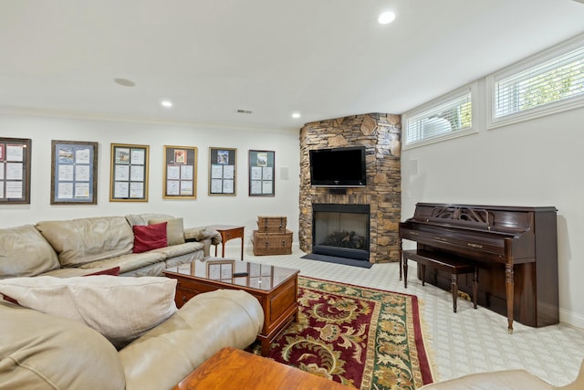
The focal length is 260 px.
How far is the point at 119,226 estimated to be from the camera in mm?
3258

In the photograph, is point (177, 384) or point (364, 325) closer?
point (177, 384)

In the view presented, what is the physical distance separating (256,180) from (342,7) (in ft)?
12.2

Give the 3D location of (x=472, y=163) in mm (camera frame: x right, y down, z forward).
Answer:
(2202, -390, 3197)

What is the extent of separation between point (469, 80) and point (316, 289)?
10.2 feet

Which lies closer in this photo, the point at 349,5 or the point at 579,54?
the point at 349,5

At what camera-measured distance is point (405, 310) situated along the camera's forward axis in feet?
8.47

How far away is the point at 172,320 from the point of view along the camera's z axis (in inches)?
41.1

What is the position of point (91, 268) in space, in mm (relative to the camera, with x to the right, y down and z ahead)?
(-2044, 745, 2670)

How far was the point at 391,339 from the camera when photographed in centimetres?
209

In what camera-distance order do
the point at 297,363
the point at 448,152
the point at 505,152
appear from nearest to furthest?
the point at 297,363
the point at 505,152
the point at 448,152

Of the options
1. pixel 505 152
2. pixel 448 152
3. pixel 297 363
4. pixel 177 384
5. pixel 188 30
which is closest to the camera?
pixel 177 384

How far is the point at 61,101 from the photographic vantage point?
3.99m

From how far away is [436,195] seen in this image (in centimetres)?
371

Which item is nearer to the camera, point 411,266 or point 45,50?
point 45,50

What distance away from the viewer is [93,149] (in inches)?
180

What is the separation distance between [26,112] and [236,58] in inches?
161

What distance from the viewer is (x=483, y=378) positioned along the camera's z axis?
1021mm

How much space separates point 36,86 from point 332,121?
4.31 m

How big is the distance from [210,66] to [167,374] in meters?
2.91

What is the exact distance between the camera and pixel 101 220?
3172 millimetres

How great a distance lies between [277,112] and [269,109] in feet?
0.72

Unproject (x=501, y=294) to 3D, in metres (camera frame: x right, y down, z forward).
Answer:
(2.03, 0.97, 2.54)
